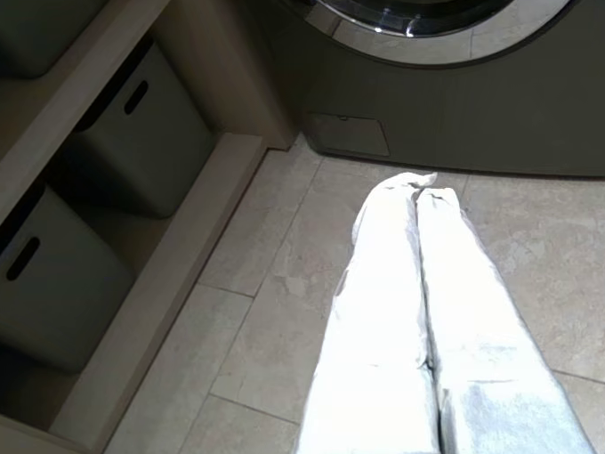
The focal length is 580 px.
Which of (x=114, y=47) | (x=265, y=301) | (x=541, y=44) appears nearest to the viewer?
(x=541, y=44)

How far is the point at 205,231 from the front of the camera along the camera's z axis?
131.1cm

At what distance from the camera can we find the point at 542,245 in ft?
3.472

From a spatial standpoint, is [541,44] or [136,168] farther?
[136,168]

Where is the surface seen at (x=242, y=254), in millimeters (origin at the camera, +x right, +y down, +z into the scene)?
(-131, 60, 1292)

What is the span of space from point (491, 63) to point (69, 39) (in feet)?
2.371

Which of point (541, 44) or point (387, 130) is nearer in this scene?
point (541, 44)

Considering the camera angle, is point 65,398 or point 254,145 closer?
point 65,398

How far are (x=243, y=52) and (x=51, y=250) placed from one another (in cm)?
50.4

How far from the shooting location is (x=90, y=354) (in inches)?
47.57

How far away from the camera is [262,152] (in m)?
1.395

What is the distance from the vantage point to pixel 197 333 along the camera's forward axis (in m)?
1.216

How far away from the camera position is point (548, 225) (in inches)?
42.41

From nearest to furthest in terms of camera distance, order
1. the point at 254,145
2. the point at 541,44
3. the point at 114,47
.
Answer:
the point at 541,44
the point at 114,47
the point at 254,145

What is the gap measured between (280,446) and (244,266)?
1.319 feet

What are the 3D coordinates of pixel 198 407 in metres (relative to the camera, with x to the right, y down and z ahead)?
(-0.195, 0.340, 1.114)

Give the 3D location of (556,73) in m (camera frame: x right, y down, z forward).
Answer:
(0.404, -0.246, 0.897)

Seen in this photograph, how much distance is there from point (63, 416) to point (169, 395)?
0.657ft

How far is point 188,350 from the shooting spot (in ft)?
3.938

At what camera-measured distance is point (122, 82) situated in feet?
3.784

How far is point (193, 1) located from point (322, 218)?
49.3cm

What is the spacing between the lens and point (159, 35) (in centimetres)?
117.7

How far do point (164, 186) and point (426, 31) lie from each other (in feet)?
2.254
